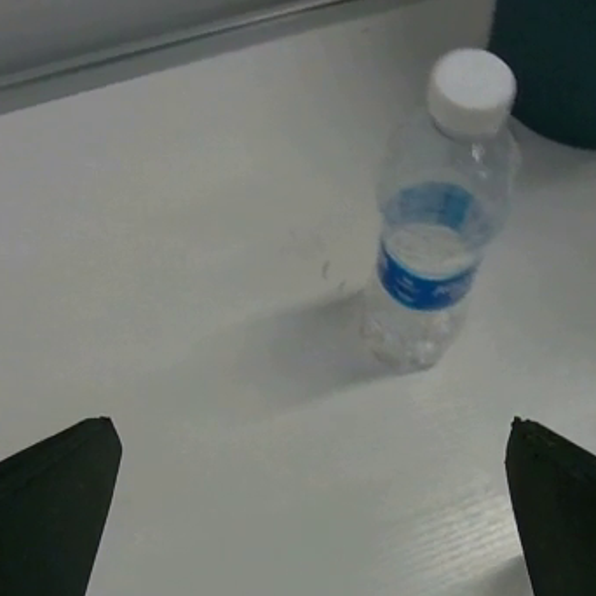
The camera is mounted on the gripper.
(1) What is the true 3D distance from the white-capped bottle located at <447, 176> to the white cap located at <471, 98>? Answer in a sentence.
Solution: I'd say 39 mm.
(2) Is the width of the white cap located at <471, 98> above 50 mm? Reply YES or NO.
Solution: NO
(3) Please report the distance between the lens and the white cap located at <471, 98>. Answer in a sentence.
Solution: Its depth is about 251 mm.
